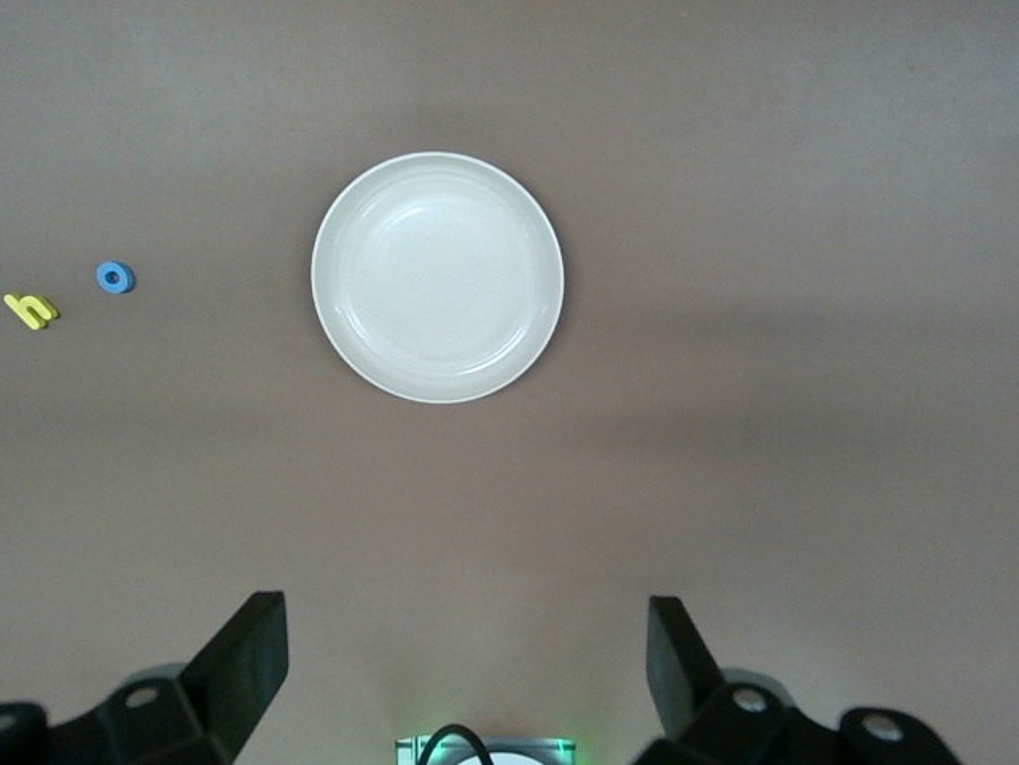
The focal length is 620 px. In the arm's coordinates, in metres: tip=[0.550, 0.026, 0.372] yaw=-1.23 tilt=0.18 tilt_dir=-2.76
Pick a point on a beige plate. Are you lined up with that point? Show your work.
Beige plate: at (438, 276)
Going straight down, the gripper lands at: (491, 326)
Offset right in the image ~ -0.042 m
Offset up in the image ~ 0.043 m
Image right, in the arm's axes = (cos(yaw), sin(yaw)) = (cos(-1.23), sin(-1.23)) = (0.334, -0.942)
Image up, in the arm's axes = (-sin(yaw), cos(yaw)) = (0.942, 0.334)
Move = offset right * image right + offset up * image up = -0.042 * (0.334, -0.942) + 0.043 * (0.942, 0.334) = (0.026, 0.054) m
New position = tip + move = (0.550, 0.026) + (0.026, 0.054) = (0.576, 0.080) m
Length of the move = sqrt(0.026**2 + 0.054**2) = 0.060 m
Lined up (within 0.02 m)? 0.060 >= 0.02, so no
